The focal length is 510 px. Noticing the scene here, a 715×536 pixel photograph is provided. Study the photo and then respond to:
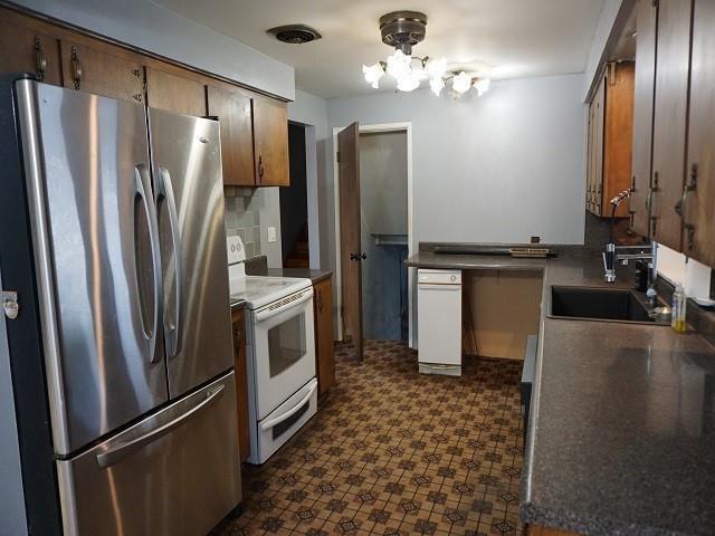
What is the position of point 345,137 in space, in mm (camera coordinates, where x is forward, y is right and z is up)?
(4266, -97, 1079)

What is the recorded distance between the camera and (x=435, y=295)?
3939 millimetres

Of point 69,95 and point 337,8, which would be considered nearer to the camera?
point 69,95

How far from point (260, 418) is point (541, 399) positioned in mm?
1636

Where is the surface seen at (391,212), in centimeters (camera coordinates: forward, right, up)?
(521, 35, 56)

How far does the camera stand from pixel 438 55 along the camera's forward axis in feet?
10.7

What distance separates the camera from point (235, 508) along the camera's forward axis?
2244mm

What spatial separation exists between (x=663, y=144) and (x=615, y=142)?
152 cm

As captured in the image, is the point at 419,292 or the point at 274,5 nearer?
the point at 274,5

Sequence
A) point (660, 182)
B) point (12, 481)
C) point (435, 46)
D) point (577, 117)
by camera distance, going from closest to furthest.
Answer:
point (660, 182) → point (12, 481) → point (435, 46) → point (577, 117)

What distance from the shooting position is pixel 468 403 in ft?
11.4

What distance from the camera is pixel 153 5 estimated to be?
2275mm

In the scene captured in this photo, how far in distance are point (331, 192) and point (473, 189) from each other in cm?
129

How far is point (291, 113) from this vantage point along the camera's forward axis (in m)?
4.14

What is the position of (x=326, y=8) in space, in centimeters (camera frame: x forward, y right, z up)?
(241, -14, 122)

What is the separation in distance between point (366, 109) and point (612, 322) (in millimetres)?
3072

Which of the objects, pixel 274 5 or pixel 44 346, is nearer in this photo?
pixel 44 346

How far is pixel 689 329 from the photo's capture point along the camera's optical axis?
191 centimetres

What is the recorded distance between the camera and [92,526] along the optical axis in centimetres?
155

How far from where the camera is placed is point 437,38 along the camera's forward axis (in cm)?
291

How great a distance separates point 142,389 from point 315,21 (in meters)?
1.94

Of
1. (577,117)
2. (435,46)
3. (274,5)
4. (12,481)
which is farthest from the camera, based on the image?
(577,117)

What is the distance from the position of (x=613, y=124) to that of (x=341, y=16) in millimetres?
1490
